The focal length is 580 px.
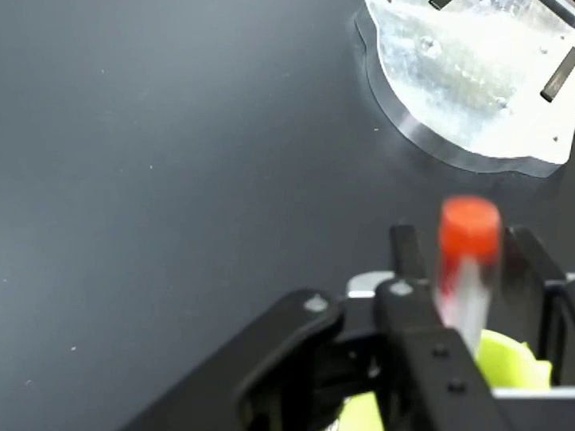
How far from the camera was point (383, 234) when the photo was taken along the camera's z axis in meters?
0.342

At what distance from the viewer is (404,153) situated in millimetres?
382

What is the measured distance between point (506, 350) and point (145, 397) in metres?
0.150

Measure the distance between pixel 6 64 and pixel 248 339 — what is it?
0.270 metres

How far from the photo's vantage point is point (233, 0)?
40.4cm

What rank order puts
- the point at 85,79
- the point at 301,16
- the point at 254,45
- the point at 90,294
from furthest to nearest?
the point at 301,16 > the point at 254,45 > the point at 85,79 > the point at 90,294

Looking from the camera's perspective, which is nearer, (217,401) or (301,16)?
(217,401)

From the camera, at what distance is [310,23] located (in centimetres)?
41.9

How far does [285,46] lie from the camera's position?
0.397 m

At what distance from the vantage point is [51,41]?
33.6cm

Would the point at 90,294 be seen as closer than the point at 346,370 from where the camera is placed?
No

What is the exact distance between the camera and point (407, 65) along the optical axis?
402 mm

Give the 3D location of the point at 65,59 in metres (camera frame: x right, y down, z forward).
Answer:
(-0.119, -0.086, 0.334)

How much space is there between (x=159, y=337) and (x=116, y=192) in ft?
0.256

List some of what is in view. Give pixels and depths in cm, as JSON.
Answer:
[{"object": "orange marker", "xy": [468, 231], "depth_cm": 16.1}]

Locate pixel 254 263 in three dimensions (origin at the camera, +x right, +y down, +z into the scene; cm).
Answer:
(-1.6, 2.5, 30.5)

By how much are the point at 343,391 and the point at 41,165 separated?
8.87 inches

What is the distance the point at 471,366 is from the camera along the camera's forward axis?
0.092 meters
